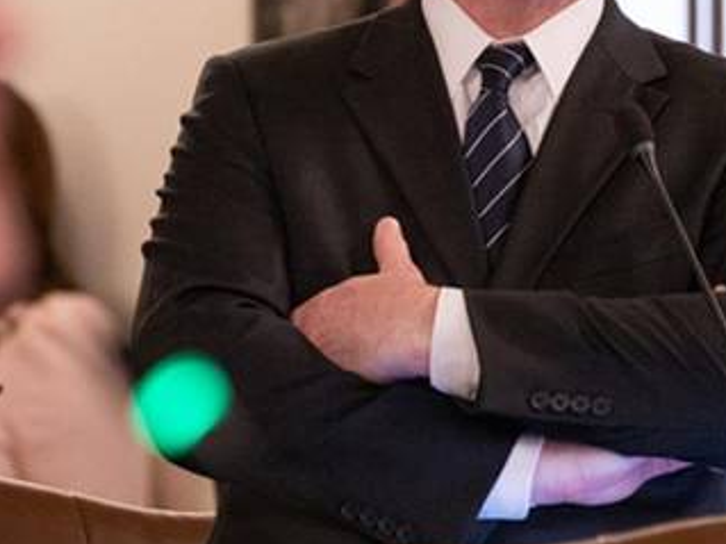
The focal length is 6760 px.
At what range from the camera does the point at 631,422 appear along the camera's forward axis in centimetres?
679

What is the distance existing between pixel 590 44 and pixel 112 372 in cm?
391

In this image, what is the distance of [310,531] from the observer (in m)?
6.86

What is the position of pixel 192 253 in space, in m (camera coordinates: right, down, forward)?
(-0.18, -0.02, 7.10)

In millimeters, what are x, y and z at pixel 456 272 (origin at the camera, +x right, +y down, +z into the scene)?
(97, 0, 7051)

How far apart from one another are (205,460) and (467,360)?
305mm

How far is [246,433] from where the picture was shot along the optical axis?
686 cm

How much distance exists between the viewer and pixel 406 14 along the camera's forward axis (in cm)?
735

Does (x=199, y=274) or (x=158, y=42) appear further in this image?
(x=158, y=42)

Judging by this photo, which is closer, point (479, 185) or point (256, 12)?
point (479, 185)

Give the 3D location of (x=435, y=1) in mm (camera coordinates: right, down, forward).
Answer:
(79, -293, 7310)

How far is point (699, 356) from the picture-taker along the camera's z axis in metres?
6.84

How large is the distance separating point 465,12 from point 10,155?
4.24m

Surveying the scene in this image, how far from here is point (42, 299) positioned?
37.4ft

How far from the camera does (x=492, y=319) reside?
22.2ft

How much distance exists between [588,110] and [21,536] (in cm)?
78

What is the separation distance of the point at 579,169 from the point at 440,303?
0.30 meters

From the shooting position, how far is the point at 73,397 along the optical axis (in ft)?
35.9

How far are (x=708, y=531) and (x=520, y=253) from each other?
3.75 ft

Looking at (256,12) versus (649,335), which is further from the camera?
(256,12)

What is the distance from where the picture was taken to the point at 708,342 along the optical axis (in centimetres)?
687
